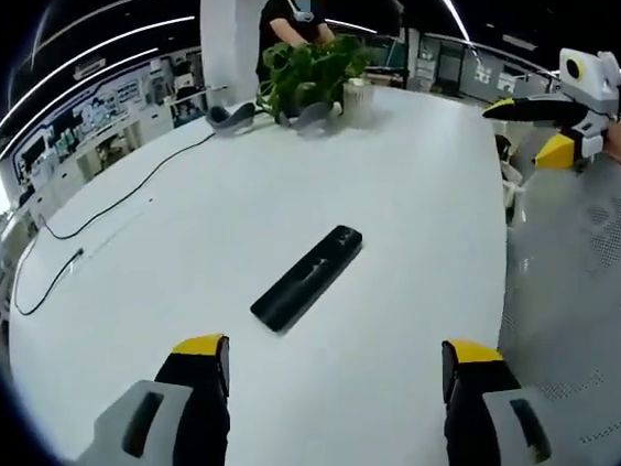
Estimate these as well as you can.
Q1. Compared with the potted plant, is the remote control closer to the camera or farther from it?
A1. Closer

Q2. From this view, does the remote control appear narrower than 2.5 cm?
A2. No

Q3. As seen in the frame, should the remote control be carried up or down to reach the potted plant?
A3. Up

